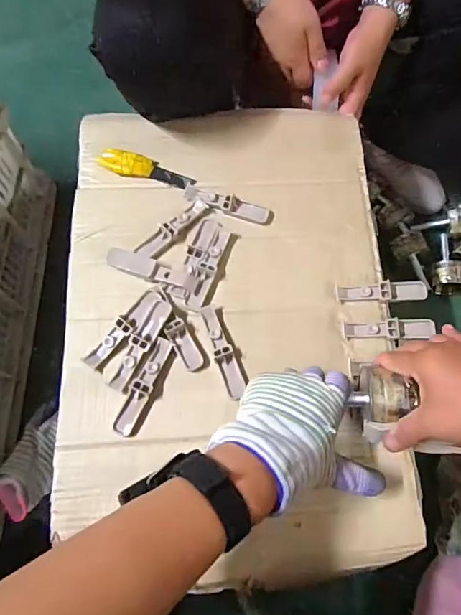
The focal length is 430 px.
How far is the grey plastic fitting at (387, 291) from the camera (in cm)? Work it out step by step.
Edges: (335, 292), (427, 291)
True size across the line of sight ≈ 10.1 cm
Size in pixels = sqrt((427 - 335)^2 + (292 - 291)^2) = 92 px
Distance = focal length * true size / size in pixels = 430 * 10.1 / 92 = 47.2 cm
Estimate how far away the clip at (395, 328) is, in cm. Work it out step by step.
Edges: (342, 329), (436, 329)
True size across the line of sight ≈ 9.9 cm
Size in pixels = 436 - 342 = 94 px
Distance = focal length * true size / size in pixels = 430 * 9.9 / 94 = 45.3 cm
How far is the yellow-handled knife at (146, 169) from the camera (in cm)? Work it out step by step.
Edges: (96, 158), (195, 182)
True size across the line of sight ≈ 12.0 cm
Size in pixels = sqrt((195 - 96)^2 + (182 - 158)^2) = 102 px
Distance = focal length * true size / size in pixels = 430 * 12.0 / 102 = 50.6 cm
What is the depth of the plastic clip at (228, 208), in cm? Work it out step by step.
Edges: (184, 191), (271, 218)
True size across the line of sight ≈ 10.5 cm
Size in pixels = sqrt((271 - 184)^2 + (218 - 191)^2) = 91 px
Distance = focal length * true size / size in pixels = 430 * 10.5 / 91 = 49.6 cm
